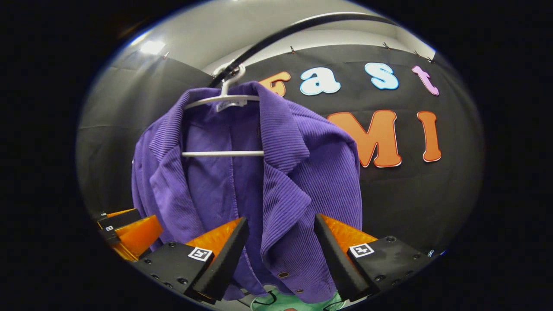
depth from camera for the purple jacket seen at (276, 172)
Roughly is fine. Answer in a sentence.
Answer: From where the picture was taken, the purple jacket seen at (276, 172) is about 6 in away.
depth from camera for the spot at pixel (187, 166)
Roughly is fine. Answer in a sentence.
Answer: From where the picture was taken, the spot at pixel (187, 166) is about 8 in away.
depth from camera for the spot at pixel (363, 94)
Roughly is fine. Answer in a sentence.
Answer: From where the picture was taken, the spot at pixel (363, 94) is about 21 in away.
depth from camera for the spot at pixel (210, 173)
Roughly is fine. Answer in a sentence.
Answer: From where the picture was taken, the spot at pixel (210, 173) is about 9 in away.
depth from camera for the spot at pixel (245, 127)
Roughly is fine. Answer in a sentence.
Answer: From where the picture was taken, the spot at pixel (245, 127) is about 9 in away.
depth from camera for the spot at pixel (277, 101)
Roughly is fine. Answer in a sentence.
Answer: From where the picture was taken, the spot at pixel (277, 101) is about 7 in away.
